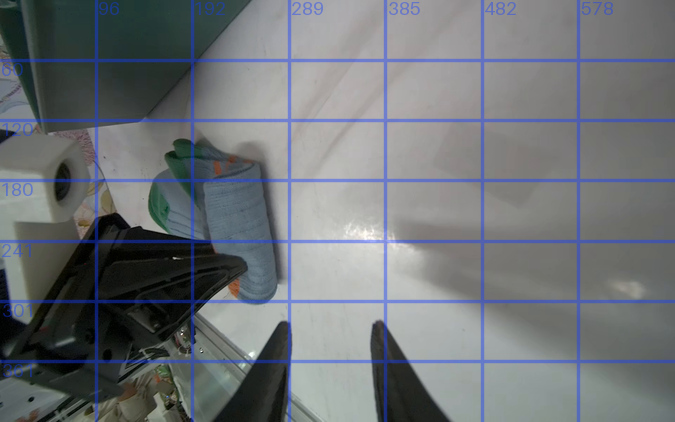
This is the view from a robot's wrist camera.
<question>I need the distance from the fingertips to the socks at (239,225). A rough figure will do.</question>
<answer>87 mm.</answer>
